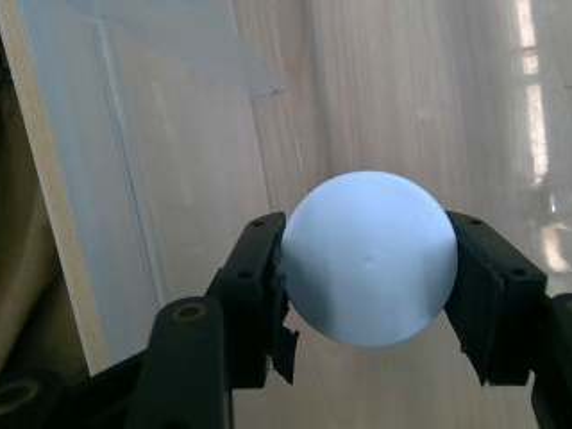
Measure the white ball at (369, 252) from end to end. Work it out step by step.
True span ≈ 3.8 cm
Endpoints: (369, 172), (369, 345)
Span in pixels = 345 − 172 = 173 px
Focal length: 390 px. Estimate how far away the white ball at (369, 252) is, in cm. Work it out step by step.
Depth = focal length × true span ÷ span in pixels = 390 × 3.8 ÷ 173 = 8.6 cm
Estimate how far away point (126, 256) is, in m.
0.173
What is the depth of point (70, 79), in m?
0.163
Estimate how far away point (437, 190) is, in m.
0.158
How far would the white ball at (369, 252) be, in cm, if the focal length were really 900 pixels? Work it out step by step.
Depth = focal length × true span ÷ span in pixels = 900 × 3.8 ÷ 173 = 19.8 cm
